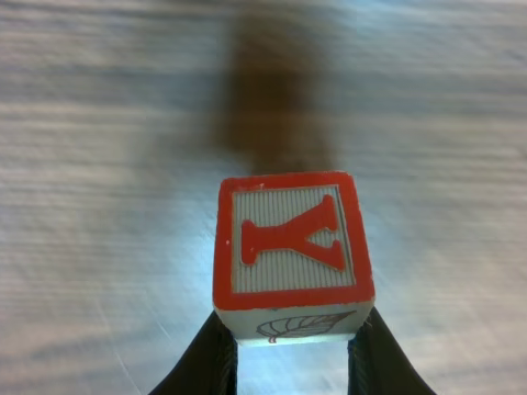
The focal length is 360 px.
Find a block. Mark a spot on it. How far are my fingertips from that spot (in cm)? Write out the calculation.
Where the fingertips would meet: at (284, 324), depth ≈ 9.5 cm
Block: at (292, 268), depth ≈ 6.8 cm
Ahead = object depth − fingertip depth = 6.8 − 9.5 = -2.7 cm
Right of the fingertips ≈ 0.2 cm
Down from the fingertips ≈ -2.1 cm
Total distance = √(ahead² + right² + down²) = √((-2.7)² + 0.2² + (-2.1)²) = 3.4 cm
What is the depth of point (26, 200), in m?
0.11
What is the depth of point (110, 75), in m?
0.10
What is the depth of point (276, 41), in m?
0.10
